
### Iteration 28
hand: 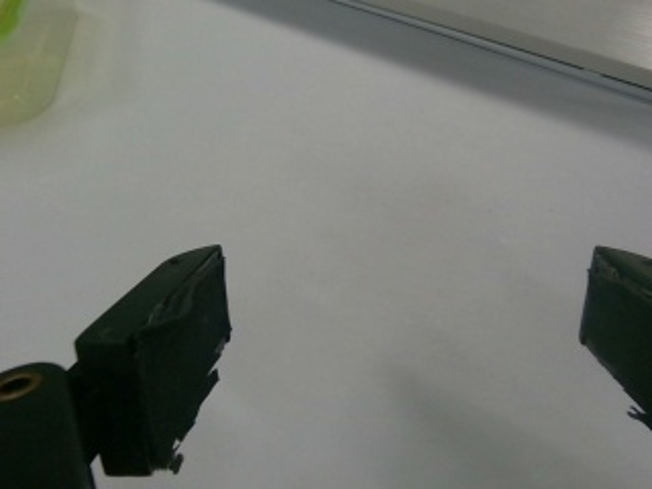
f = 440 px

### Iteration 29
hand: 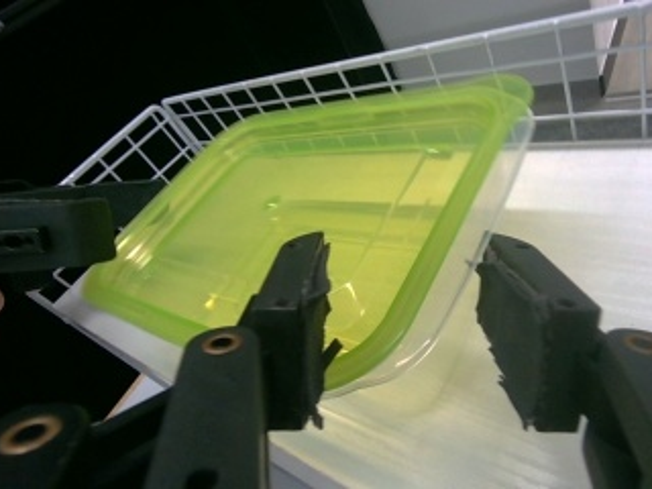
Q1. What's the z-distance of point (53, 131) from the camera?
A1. It's roughly 101.9 centimeters from the lens.

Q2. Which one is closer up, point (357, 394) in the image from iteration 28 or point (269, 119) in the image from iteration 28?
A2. It's point (357, 394) in the image from iteration 28.

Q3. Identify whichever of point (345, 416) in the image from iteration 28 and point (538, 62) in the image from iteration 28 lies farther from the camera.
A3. The farther one is point (538, 62) in the image from iteration 28.

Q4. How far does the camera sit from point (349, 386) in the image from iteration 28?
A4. About 15.6 centimeters from the camera.

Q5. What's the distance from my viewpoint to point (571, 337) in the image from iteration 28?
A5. Maybe 15.5 centimeters.

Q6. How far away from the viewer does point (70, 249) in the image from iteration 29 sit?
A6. That's 21.3 centimeters.

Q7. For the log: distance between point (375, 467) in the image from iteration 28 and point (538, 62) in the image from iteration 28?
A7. Best guess: 22.2 centimeters.

